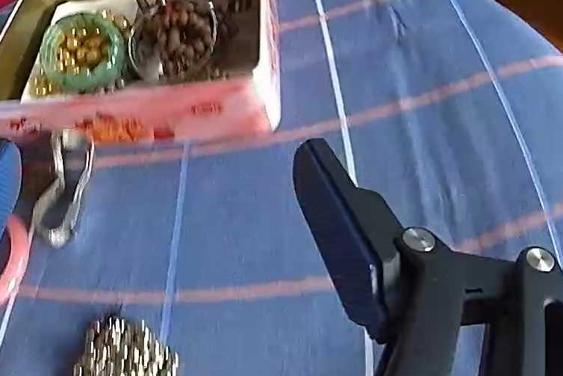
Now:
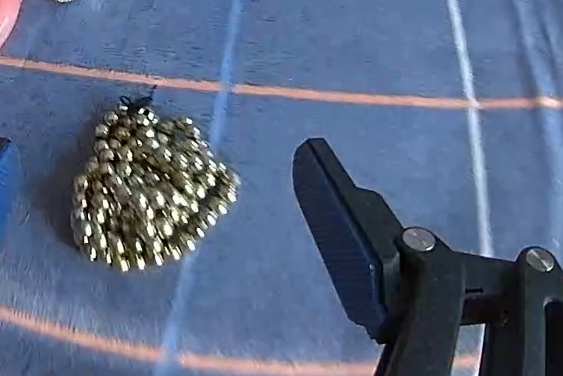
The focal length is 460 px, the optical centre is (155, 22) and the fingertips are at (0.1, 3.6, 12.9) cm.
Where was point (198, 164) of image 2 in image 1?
[150, 356]
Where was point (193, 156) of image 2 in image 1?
[146, 351]
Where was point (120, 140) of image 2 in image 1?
[99, 345]
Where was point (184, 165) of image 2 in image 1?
[140, 358]
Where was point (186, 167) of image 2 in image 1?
[142, 359]
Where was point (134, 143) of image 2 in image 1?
[108, 347]
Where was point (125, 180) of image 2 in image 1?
[103, 370]
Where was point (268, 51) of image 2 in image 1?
[199, 263]
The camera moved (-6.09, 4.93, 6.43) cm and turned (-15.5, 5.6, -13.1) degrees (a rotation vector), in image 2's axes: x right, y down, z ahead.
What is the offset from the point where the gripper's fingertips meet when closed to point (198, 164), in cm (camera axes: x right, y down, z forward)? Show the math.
Match in image 1: (150, 356)
Lens distortion: too large to triangulate
Depth ≈ 13.1 cm
Right of the camera ≈ 1.3 cm
Down from the camera ≈ 4.2 cm
Offset = (right, down, depth) - fingertips = (1.3, 4.2, 13.1) - (0.1, 3.6, 12.9) = (1.2, 0.6, 0.2) cm
Between the fingers? yes
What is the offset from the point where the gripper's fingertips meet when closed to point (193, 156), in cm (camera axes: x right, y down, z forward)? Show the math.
Match in image 1: (146, 351)
Lens distortion: too large to triangulate
Depth ≈ 13.3 cm
Right of the camera = (x - centre x) × depth / focal length = (193 - 155) × 13.3 / 460 = 1.1 cm
Down from the camera = (y - centre y) × depth / focal length = (156 - 22) × 13.3 / 460 = 3.9 cm
Offset = (right, down, depth) - fingertips = (1.1, 3.9, 13.3) - (0.1, 3.6, 12.9) = (1.0, 0.3, 0.4) cm
Between the fingers? yes
